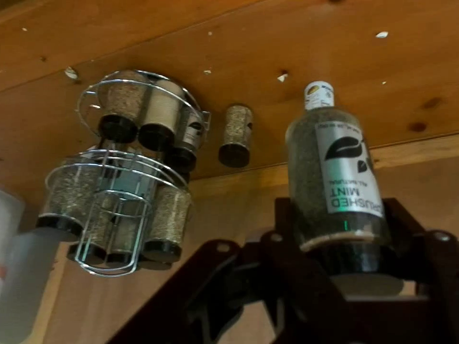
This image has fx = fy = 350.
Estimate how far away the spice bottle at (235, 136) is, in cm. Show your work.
Real size ≈ 9.4 cm
Endpoints: (233, 167), (238, 104)
Size in pixels = √((238 − 233)² + (167 − 104)²) = 63 px
Depth = focal length × real size ÷ size in pixels = 350 × 9.4 ÷ 63 = 52.2 cm
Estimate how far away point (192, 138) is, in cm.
48.4
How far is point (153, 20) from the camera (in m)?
0.412
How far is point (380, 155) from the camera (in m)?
0.591
